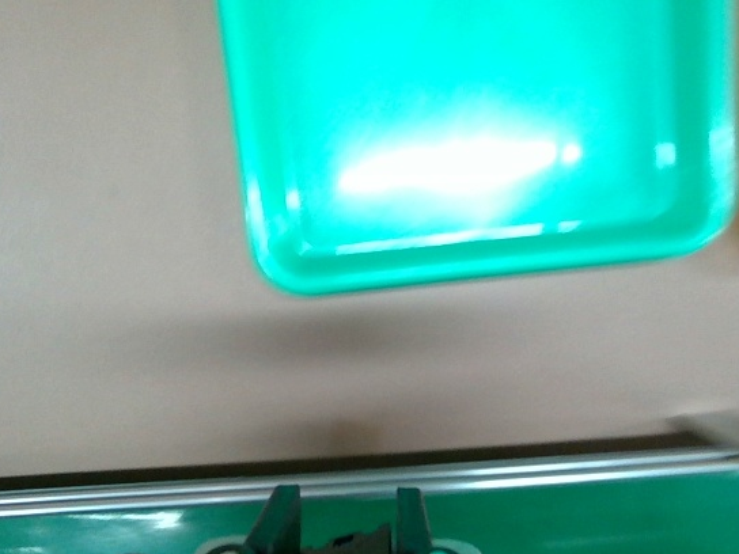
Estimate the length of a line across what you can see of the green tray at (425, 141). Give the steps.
Physical span ≈ 25.4 cm
Edge pixels: (238, 147), (736, 139)
Apparent span = √((736 − 238)² + (147 − 139)²) = 498 px
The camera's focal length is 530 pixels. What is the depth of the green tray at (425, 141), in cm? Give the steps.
Distance = focal length × physical span ÷ apparent span = 530 × 25.4 ÷ 498 = 27.0 cm
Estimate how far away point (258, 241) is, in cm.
27.3
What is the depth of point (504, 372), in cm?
30.4
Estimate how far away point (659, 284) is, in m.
0.294
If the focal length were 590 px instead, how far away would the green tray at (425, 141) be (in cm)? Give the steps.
Distance = focal length × physical span ÷ apparent span = 590 × 25.4 ÷ 498 = 30.1 cm
